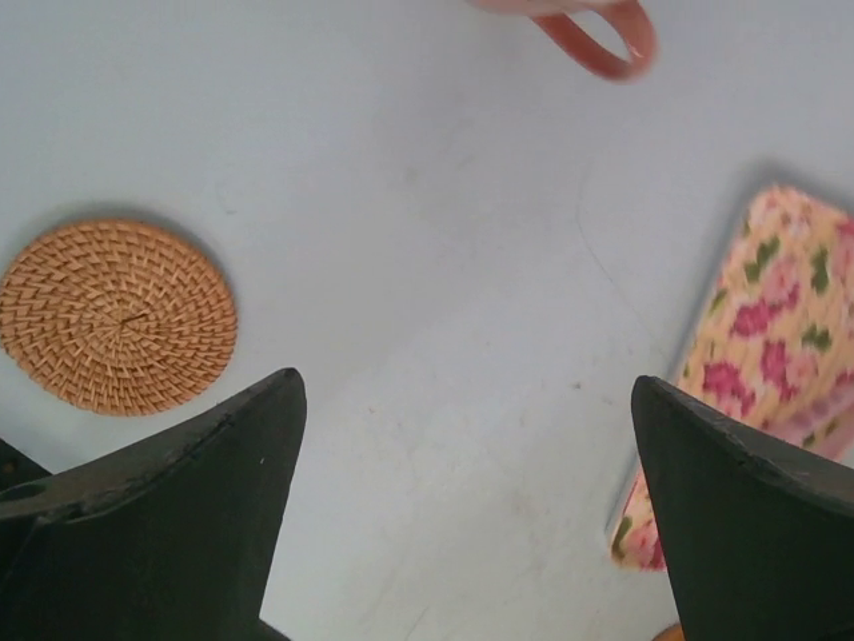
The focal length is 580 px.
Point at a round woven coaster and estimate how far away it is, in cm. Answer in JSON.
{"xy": [116, 314], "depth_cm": 27.1}
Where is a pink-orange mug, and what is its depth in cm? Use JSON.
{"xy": [643, 52], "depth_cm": 24.2}
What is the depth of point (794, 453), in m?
0.092
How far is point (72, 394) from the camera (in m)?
0.275
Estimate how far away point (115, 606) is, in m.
0.072
